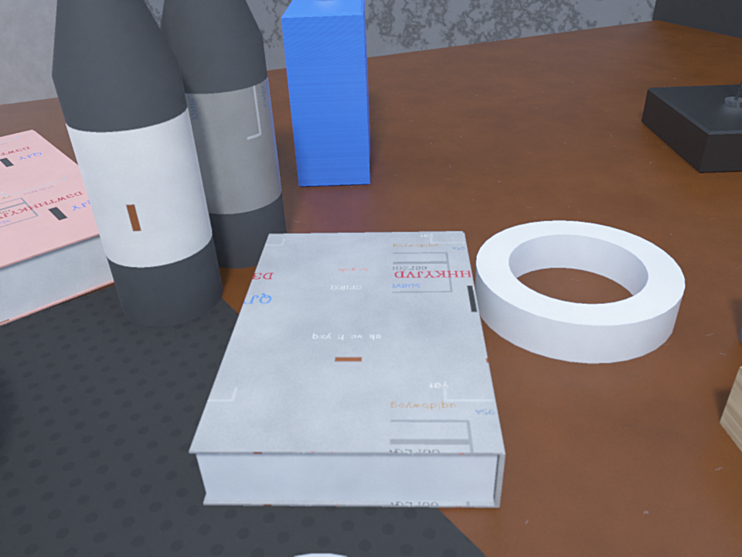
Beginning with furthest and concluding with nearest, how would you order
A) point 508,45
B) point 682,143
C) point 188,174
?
1. point 508,45
2. point 682,143
3. point 188,174

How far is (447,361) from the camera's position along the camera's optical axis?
27.7cm

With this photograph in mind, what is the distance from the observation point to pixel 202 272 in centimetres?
35.8

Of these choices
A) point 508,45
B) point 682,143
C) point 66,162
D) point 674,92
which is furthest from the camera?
point 508,45

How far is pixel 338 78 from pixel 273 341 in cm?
25.4

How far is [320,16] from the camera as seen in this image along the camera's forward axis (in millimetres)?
448

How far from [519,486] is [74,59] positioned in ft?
0.889

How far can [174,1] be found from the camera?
338 mm

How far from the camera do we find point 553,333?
31.7 centimetres

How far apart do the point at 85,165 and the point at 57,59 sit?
0.166 feet

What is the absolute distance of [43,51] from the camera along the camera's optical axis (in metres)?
2.937

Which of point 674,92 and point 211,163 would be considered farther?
point 674,92

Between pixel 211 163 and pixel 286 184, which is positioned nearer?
pixel 211 163

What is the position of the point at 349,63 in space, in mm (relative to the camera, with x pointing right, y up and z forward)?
(-16, 160, 466)

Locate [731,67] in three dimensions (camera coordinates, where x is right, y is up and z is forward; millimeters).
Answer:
(451, 263, 783)

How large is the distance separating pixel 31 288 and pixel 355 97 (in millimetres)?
262

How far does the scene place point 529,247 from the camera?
1.267 feet

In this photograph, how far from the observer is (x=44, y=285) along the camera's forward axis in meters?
0.376

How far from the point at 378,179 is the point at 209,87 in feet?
0.669

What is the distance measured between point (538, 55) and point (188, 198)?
68.6cm

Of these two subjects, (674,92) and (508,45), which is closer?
(674,92)

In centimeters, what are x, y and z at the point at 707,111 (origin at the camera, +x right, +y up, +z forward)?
(28.8, 14.3, 53.6)

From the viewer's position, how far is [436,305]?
31.3cm
